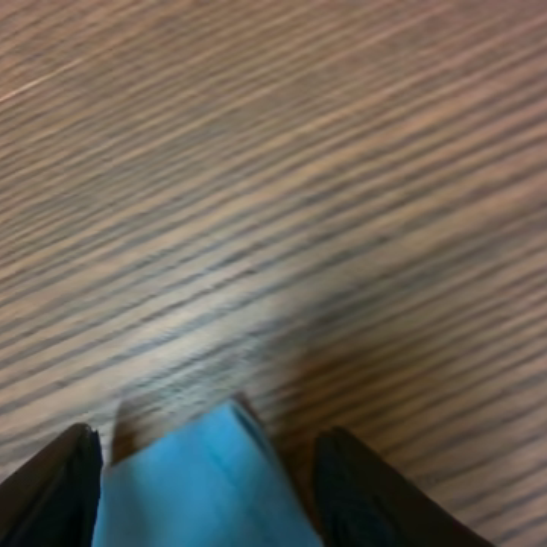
Prompt: wrist camera vertical offset from the gripper's centerline to the fabric at (198, 493)
Answer in cm. Count down as positive.
Response: 1.6

